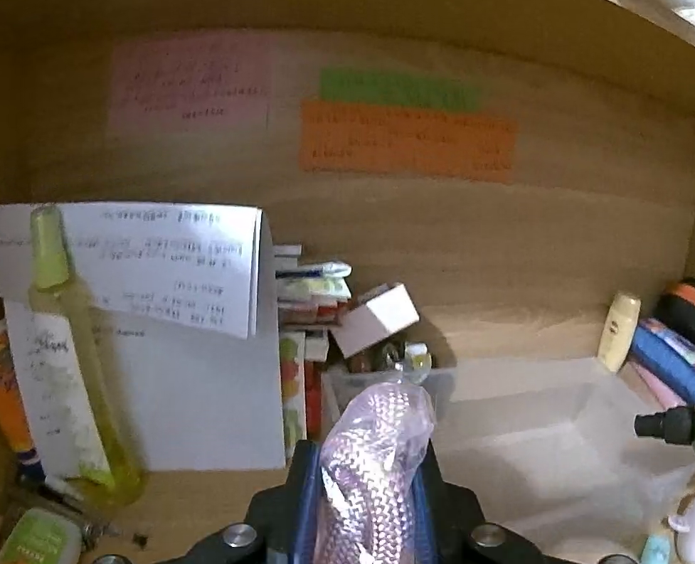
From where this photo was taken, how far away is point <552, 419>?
Roughly 37.2 cm
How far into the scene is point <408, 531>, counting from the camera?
Roughly 9.3 cm
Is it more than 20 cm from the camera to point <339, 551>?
No
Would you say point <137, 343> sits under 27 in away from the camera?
Yes
